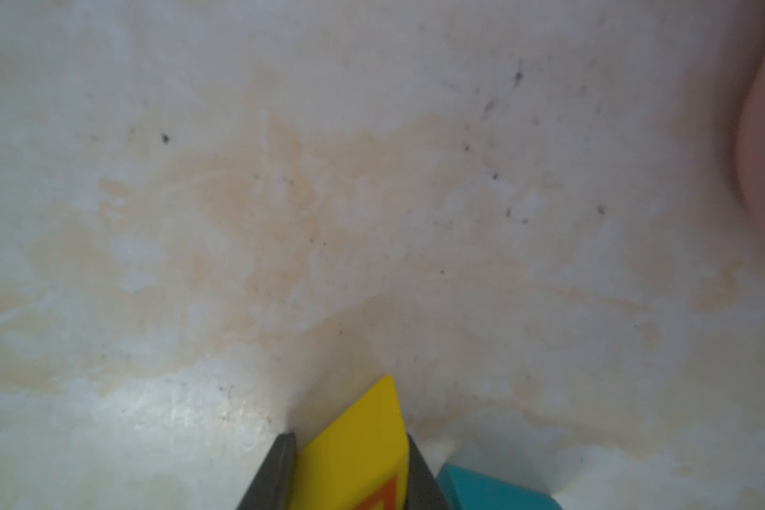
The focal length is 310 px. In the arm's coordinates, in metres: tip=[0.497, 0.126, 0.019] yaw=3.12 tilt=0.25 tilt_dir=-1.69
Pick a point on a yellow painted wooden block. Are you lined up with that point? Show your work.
Yellow painted wooden block: pixel (356, 448)
Going straight down, the gripper lands at: (348, 441)
Offset right in the image ≈ 0.002 m
Offset up in the image ≈ 0.008 m (as if seen from straight overhead; perspective puts the point's pixel below the landing spot)
Image right, in the arm's axes = (cos(yaw), sin(yaw)) = (cos(3.12), sin(3.12)) = (-1.000, 0.022)
Image up, in the arm's axes = (-sin(yaw), cos(yaw)) = (-0.022, -1.000)
Move = offset right × image right + offset up × image up = 0.002 × (-1.000, 0.022) + 0.008 × (-0.022, -1.000) = (-0.002, -0.008) m
Goal = tip + move = (0.497, 0.126) + (-0.002, -0.008) = (0.495, 0.118) m
Distance to move = √((-0.002)² + (-0.008)²) = 0.008 m
Lined up (within 0.02 m)? 0.008 < 0.02, so yes
